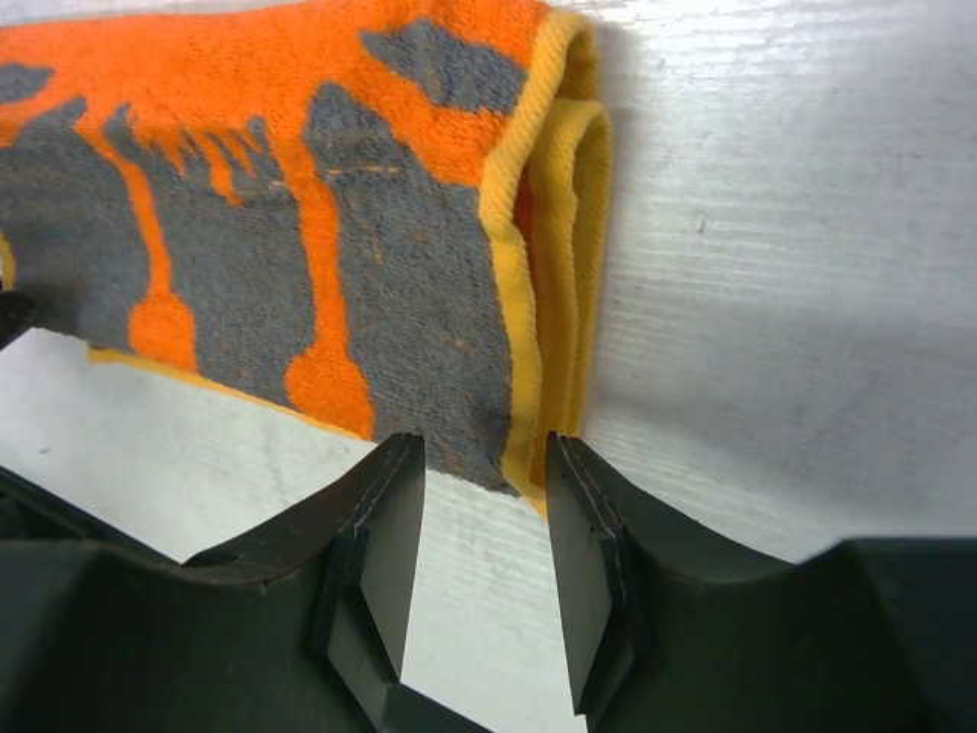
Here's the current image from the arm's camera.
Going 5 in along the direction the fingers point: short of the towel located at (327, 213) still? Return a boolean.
false
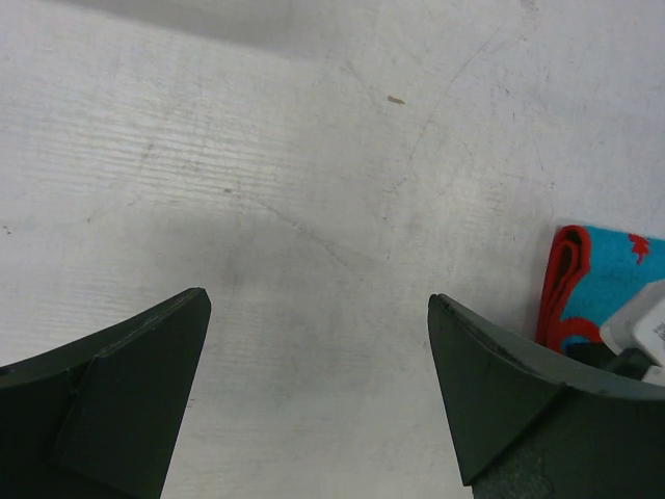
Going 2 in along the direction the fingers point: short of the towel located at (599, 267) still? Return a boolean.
true
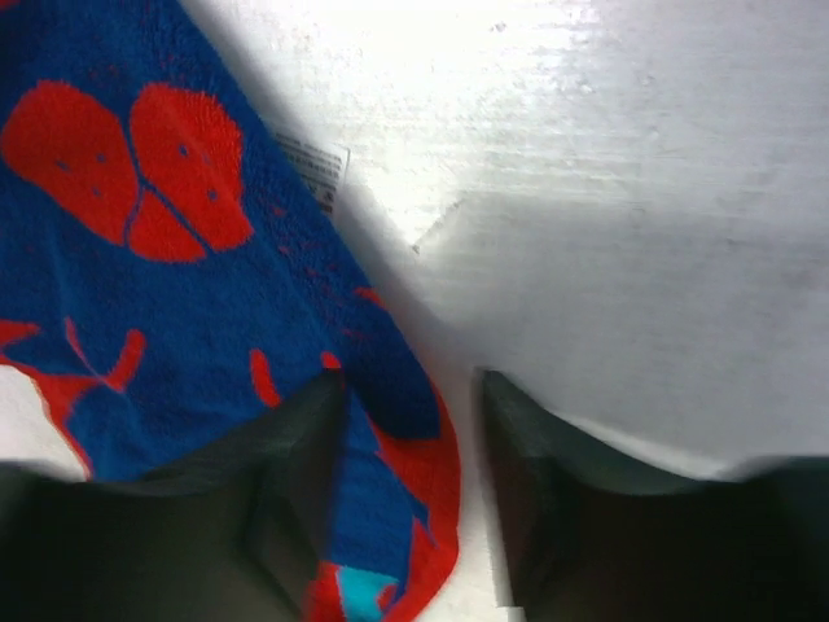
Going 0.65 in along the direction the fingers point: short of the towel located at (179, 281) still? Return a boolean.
true
